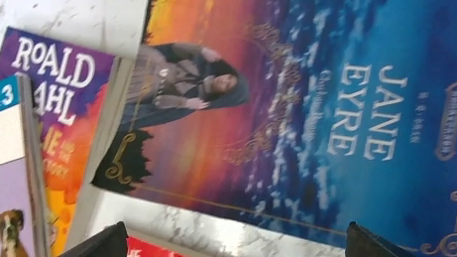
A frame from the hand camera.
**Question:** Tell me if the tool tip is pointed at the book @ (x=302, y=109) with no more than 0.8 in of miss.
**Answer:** nope

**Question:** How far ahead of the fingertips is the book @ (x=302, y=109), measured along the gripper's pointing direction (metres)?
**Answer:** 0.088

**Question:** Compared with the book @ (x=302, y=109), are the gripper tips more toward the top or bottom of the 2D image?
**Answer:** bottom

